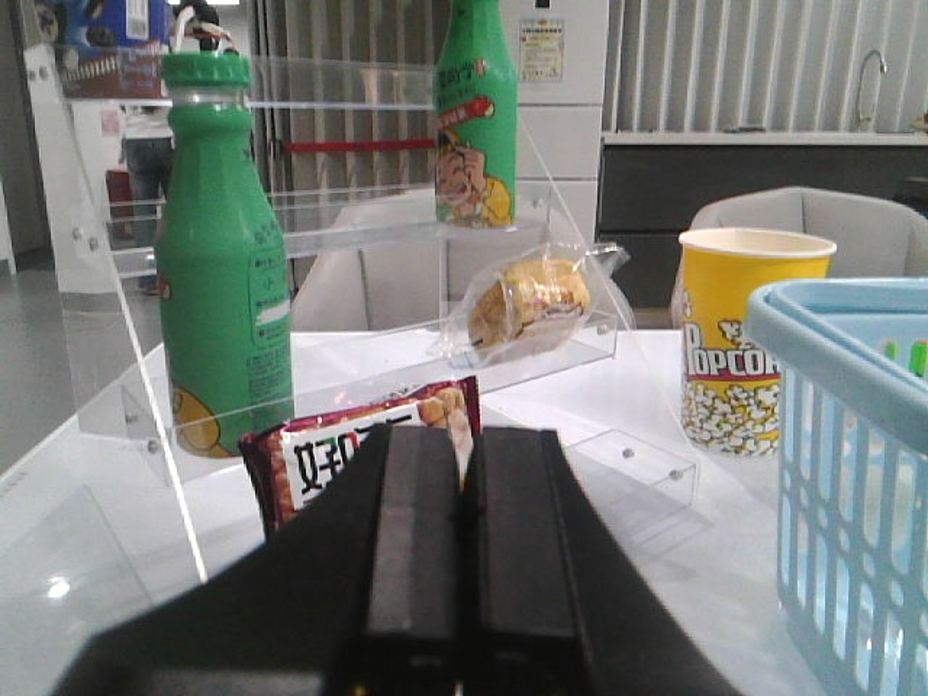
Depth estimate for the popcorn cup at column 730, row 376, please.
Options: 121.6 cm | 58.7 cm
58.7 cm
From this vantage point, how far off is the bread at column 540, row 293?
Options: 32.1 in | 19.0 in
19.0 in
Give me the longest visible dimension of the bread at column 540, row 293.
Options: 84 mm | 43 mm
84 mm
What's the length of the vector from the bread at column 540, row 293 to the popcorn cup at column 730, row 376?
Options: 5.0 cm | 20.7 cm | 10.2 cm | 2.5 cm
20.7 cm
